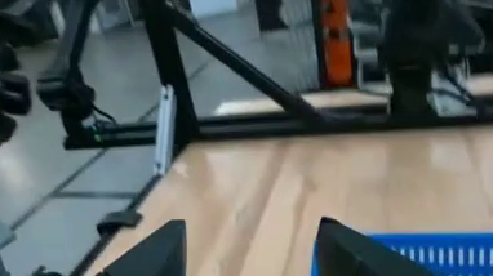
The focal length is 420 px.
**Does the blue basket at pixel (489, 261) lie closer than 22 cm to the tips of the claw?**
no

